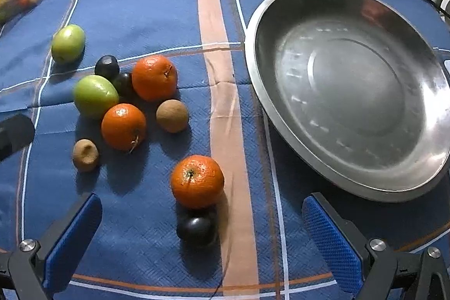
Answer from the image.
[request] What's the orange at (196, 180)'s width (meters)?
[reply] The orange at (196, 180) is roughly 0.035 m across.
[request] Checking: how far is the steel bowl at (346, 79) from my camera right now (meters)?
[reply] The depth of the steel bowl at (346, 79) is 0.195 m.
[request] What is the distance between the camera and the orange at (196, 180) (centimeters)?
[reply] The orange at (196, 180) has a depth from the camera of 14.8 cm.
